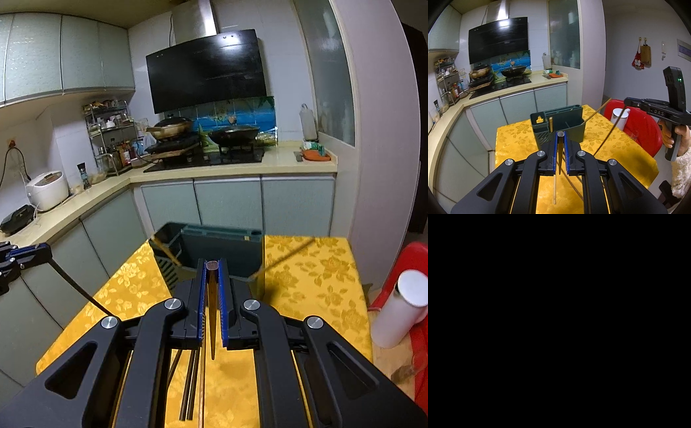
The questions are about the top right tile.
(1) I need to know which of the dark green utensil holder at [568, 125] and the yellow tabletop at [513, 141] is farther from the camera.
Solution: yellow tabletop
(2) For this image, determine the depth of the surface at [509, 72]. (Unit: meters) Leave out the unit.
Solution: 0.921
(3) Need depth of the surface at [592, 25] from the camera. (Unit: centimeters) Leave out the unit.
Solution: 64.8
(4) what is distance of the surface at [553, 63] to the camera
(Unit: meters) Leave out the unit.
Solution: 1.388
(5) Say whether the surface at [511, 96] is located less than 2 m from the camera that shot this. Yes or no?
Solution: yes
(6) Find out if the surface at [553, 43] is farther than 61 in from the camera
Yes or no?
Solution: no
